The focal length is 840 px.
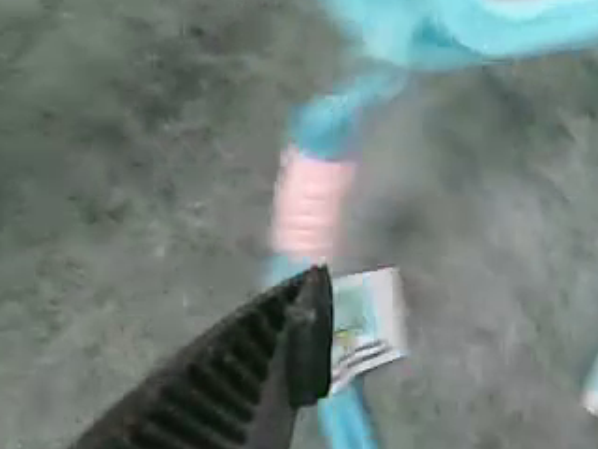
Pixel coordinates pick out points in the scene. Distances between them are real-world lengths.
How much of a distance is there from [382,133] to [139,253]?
0.075 meters

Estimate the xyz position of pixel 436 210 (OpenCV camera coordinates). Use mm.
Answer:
(40, -4, 243)

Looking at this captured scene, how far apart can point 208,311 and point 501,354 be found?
8.4 cm

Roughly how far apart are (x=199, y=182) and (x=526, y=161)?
0.315 feet

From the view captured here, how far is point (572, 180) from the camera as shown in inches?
9.77

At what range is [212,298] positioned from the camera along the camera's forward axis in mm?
235

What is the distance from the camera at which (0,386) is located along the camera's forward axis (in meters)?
0.228

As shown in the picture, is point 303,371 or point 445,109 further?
point 445,109

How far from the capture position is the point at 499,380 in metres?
0.241

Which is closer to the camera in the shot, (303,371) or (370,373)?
(303,371)

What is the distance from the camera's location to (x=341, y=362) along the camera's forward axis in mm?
235

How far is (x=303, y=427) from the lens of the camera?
23.4 centimetres

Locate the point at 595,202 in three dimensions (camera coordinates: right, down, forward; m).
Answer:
(0.090, -0.006, 0.248)

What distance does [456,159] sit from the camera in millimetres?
245

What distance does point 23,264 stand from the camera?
0.231 meters

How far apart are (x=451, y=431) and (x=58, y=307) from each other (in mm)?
111

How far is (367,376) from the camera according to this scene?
0.237 m

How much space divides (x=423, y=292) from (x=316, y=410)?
44 millimetres

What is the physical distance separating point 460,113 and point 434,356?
7.1 cm

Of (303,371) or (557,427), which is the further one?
(557,427)

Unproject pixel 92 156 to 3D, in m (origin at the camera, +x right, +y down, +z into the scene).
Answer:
(-0.055, -0.019, 0.234)
